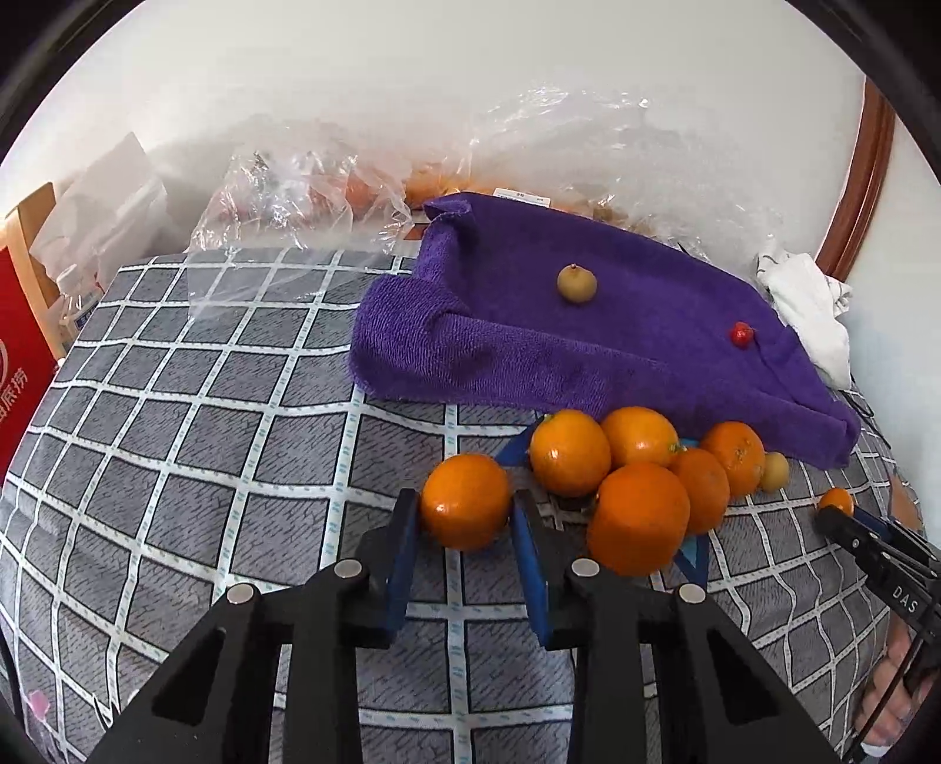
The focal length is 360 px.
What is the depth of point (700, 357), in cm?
22.2
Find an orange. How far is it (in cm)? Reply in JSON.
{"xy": [466, 501], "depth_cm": 10.6}
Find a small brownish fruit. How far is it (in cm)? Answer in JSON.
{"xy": [577, 284], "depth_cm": 21.9}
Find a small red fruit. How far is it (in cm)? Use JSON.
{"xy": [741, 334], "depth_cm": 24.4}
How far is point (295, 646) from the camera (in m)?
0.051
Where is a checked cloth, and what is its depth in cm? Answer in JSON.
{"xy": [194, 424], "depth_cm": 13.3}
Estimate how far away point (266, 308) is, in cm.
19.1
